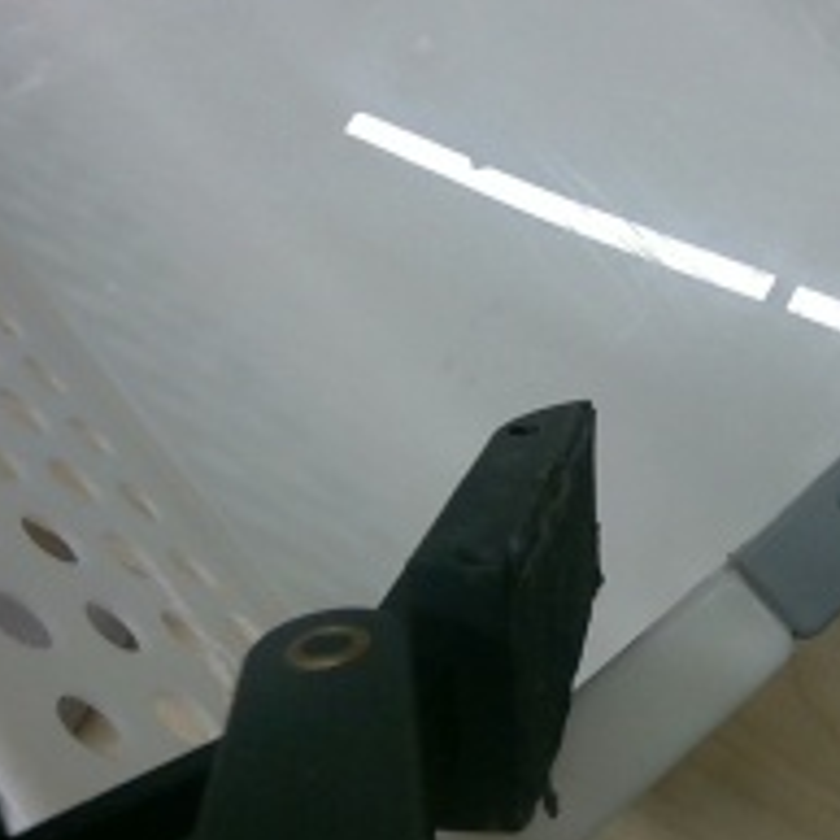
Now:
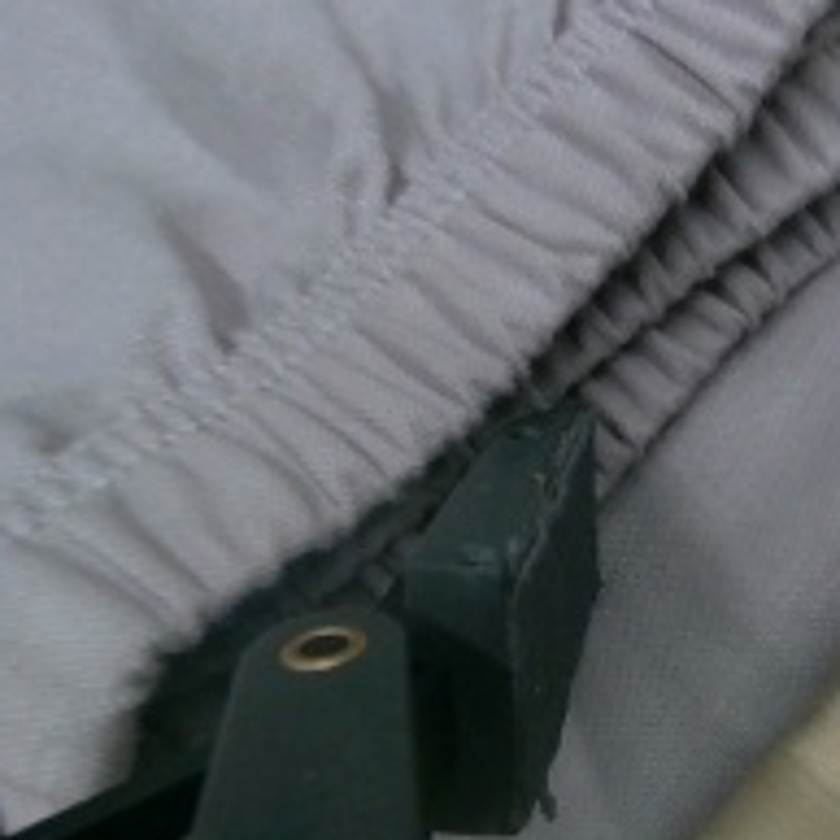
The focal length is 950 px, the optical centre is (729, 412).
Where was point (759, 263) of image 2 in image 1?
out of view
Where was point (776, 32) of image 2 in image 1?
out of view
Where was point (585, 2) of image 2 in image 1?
out of view
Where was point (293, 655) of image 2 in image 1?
on the gripper
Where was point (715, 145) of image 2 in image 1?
out of view
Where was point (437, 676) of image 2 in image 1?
on the gripper
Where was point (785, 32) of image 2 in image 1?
out of view
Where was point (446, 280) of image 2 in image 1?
out of view
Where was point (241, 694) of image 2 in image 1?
on the gripper
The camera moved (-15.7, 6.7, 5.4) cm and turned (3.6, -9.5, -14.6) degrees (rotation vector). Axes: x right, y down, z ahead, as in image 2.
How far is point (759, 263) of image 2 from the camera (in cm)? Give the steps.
In image 1: out of view, so can't triangulate
Estimated depth ≈ 11.5 cm
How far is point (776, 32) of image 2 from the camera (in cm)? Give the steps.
In image 1: out of view, so can't triangulate
Estimated depth ≈ 10.4 cm
